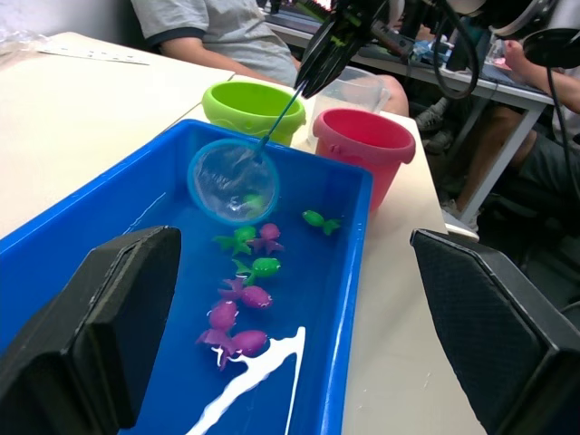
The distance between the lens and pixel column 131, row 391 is 2.5 inches.
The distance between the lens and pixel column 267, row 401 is 8.4 inches.
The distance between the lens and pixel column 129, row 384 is 2.5 inches.
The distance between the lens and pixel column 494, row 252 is 2.9 inches.
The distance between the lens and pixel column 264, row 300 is 10.3 inches.
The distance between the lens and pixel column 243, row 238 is 12.3 inches.
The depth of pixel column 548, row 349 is 2.1 inches.
